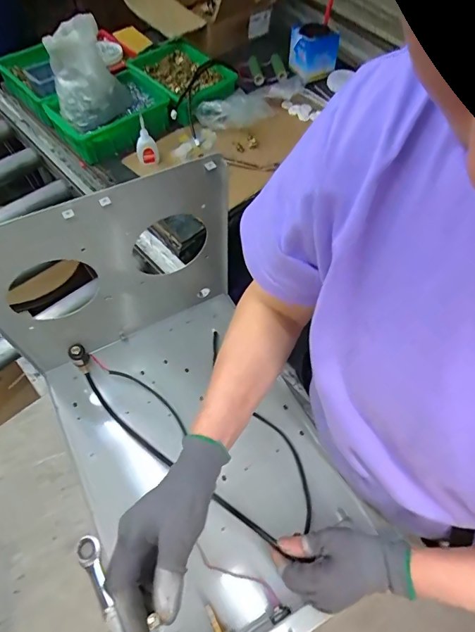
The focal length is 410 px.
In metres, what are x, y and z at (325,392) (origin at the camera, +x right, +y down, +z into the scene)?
(0.079, 0.068, 0.361)

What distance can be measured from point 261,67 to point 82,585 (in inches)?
45.09

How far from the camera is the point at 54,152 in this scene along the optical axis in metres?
0.92

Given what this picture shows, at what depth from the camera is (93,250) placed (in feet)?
1.64

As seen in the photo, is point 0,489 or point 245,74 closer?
point 0,489

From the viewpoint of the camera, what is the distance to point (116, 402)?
0.61m

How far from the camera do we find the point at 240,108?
36.76 inches

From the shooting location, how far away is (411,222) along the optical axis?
0.24m

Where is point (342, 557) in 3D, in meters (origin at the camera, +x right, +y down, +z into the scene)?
(0.105, 0.240, 0.402)

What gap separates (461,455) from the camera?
0.886ft

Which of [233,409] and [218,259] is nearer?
[233,409]

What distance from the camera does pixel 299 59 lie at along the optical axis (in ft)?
3.30

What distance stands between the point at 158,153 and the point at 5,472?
2.186ft

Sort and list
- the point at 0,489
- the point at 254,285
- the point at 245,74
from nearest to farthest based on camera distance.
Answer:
the point at 254,285
the point at 0,489
the point at 245,74

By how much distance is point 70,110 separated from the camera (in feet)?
2.83

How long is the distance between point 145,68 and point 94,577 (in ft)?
3.38

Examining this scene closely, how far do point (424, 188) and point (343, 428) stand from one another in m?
0.23

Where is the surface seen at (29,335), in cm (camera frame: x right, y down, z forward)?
(-28.5, 2.7, 55.5)

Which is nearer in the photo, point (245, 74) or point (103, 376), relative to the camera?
point (103, 376)

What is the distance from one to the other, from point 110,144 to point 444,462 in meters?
0.85

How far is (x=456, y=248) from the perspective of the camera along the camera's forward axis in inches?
8.78

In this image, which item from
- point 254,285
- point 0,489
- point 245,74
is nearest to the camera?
point 254,285

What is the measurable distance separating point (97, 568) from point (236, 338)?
0.36 metres
